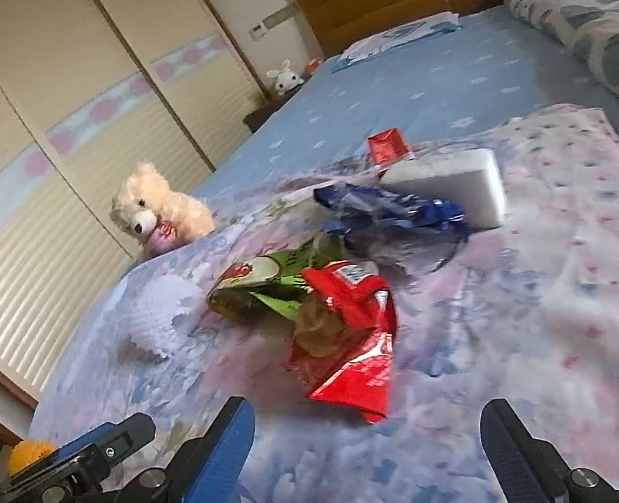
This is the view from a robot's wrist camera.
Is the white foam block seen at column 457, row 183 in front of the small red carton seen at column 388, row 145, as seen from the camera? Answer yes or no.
Yes
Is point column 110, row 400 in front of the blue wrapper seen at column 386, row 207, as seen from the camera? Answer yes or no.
No
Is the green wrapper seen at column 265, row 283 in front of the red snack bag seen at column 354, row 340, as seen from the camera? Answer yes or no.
No
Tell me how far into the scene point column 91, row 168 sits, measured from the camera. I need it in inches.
58.8
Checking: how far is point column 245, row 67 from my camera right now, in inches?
96.6
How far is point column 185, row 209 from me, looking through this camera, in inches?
25.3
